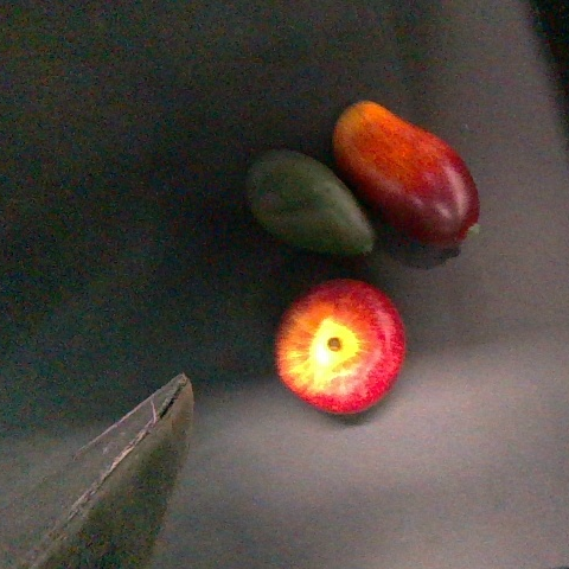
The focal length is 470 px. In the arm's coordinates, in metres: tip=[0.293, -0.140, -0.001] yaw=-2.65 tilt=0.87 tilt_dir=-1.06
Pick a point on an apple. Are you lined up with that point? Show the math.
Apple: at (338, 344)
Going straight down, the gripper lands at: (363, 440)
Gap right in the picture: about -0.015 m
Gap up in the picture: about 0.046 m
Picture right, in the arm's axes = (cos(yaw), sin(yaw)) = (cos(-2.65), sin(-2.65)) = (-0.882, -0.472)
Picture up, in the arm's axes = (-sin(yaw), cos(yaw)) = (0.472, -0.882)
Move = gap right * picture right + gap up * picture up = -0.015 * (-0.882, -0.472) + 0.046 * (0.472, -0.882) = (0.035, -0.033) m
Goal = tip + move = (0.293, -0.140) + (0.035, -0.033) = (0.328, -0.173) m
Length of the move = sqrt(0.035^2 + (-0.033)^2) = 0.048 m
Lined up (within 0.02 m)? 0.048 >= 0.02, so no
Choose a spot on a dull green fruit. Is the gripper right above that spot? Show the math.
Dull green fruit: at (309, 205)
Going straight down, the gripper lands at: (363, 440)
Gap right in the picture: about -0.035 m
Gap up in the picture: about 0.140 m
Picture right, in the arm's axes = (cos(yaw), sin(yaw)) = (cos(-2.65), sin(-2.65)) = (-0.882, -0.472)
Picture up, in the arm's axes = (-sin(yaw), cos(yaw)) = (0.472, -0.882)
Move = gap right * picture right + gap up * picture up = -0.035 * (-0.882, -0.472) + 0.140 * (0.472, -0.882) = (0.097, -0.107) m
Goal = tip + move = (0.293, -0.140) + (0.097, -0.107) = (0.390, -0.247) m
Length of the move = sqrt(0.097^2 + (-0.107)^2) = 0.144 m
Lined up (within 0.02 m)? 0.144 >= 0.02, so no
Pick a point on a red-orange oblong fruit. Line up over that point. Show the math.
Red-orange oblong fruit: at (407, 170)
Going straight down, the gripper lands at: (363, 440)
Gap right in the picture: about 0.027 m
Gap up in the picture: about 0.160 m
Picture right, in the arm's axes = (cos(yaw), sin(yaw)) = (cos(-2.65), sin(-2.65)) = (-0.882, -0.472)
Picture up, in the arm's axes = (-sin(yaw), cos(yaw)) = (0.472, -0.882)
Move = gap right * picture right + gap up * picture up = 0.027 * (-0.882, -0.472) + 0.160 * (0.472, -0.882) = (0.052, -0.154) m
Goal = tip + move = (0.293, -0.140) + (0.052, -0.154) = (0.345, -0.294) m
Length of the move = sqrt(0.052^2 + (-0.154)^2) = 0.163 m
Lined up before the move (within 0.02 m)? 0.163 >= 0.02, so no
